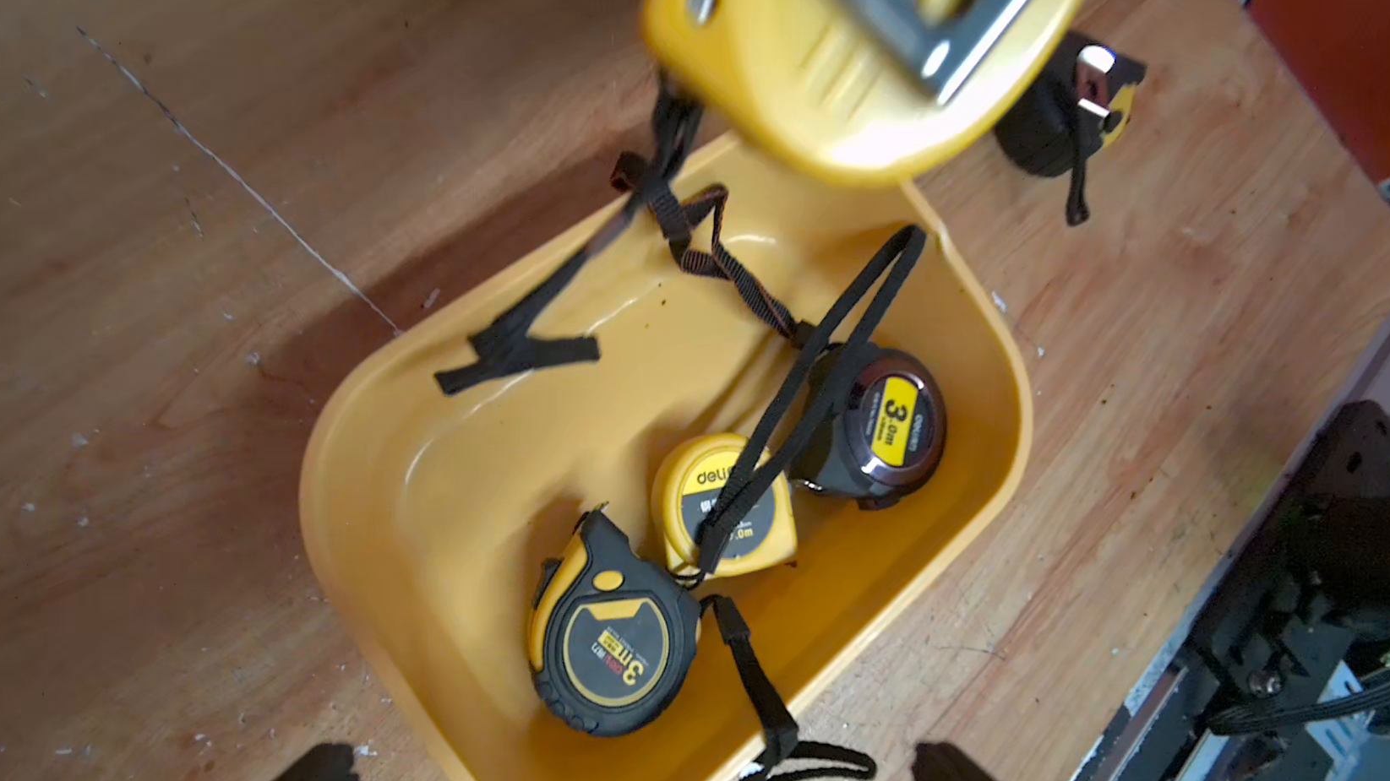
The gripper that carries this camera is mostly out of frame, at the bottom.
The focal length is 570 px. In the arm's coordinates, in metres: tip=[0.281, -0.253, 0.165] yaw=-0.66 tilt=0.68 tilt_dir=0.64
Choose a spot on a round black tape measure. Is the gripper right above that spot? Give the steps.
Round black tape measure: pixel (872, 455)
Spot straight below the gripper: (555, 664)
Gap right in the image ≈ 0.129 m
Gap up in the image ≈ 0.074 m
Image right, in the arm's axes = (cos(yaw), sin(yaw)) = (cos(-0.66), sin(-0.66)) = (0.790, -0.613)
Image up, in the arm's axes = (-sin(yaw), cos(yaw)) = (0.613, 0.790)
Move = gap right × image right + gap up × image up = 0.129 × (0.790, -0.613) + 0.074 × (0.613, 0.790) = (0.147, -0.021) m
Goal = tip + move = (0.281, -0.253) + (0.147, -0.021) = (0.428, -0.274) m
Distance to move = √(0.147² + (-0.021)²) = 0.148 m
Lined up (within 0.02 m)? 0.148 ≥ 0.02, so no
